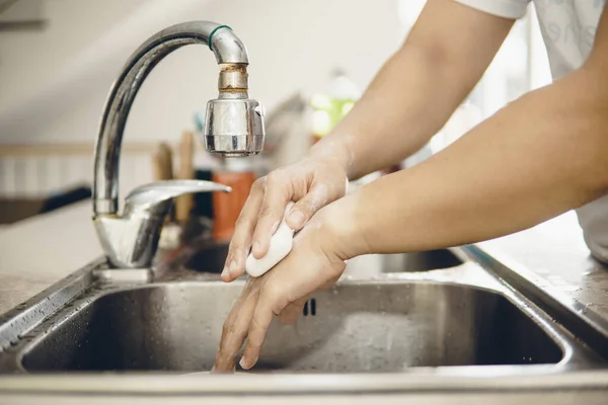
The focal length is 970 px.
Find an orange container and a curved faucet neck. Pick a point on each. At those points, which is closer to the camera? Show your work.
Orange container: pixel (229, 200), depth ≈ 135.0 cm
Curved faucet neck: pixel (134, 82), depth ≈ 94.9 cm
Depths: 94.9 < 135.0
Answer: curved faucet neck
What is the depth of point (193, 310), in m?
0.965
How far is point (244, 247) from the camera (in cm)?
84.6
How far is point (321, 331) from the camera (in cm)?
96.9
